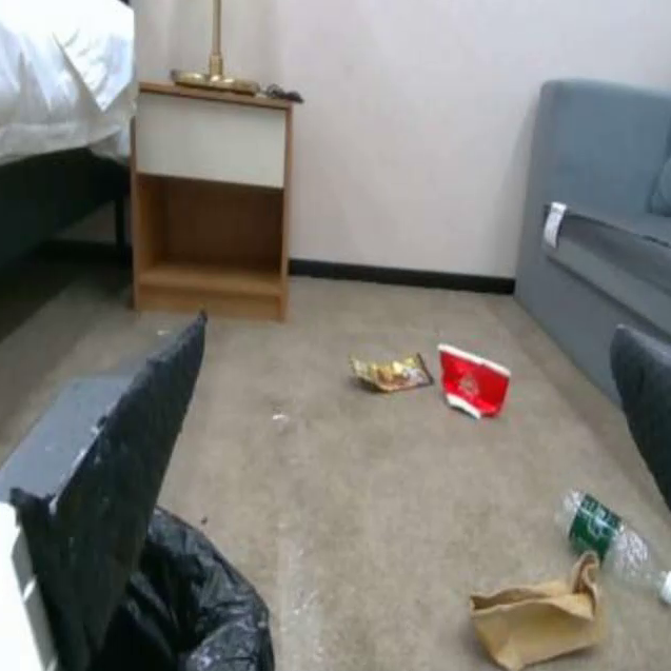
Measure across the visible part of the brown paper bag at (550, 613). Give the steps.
Real size: about 15.3 cm
Edge pixels: (480, 640), (599, 595)
Apparent size = sqrt((599 - 480)^2 + (640 - 595)^2) = 127 px
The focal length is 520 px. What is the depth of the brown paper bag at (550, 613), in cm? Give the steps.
Depth = focal length * real size / apparent size = 520 * 15.3 / 127 = 62.6 cm
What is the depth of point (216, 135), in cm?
128.1
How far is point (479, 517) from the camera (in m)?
0.832
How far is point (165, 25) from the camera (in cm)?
156.1
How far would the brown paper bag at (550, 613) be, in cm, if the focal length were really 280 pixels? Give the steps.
Depth = focal length * real size / apparent size = 280 * 15.3 / 127 = 33.7 cm
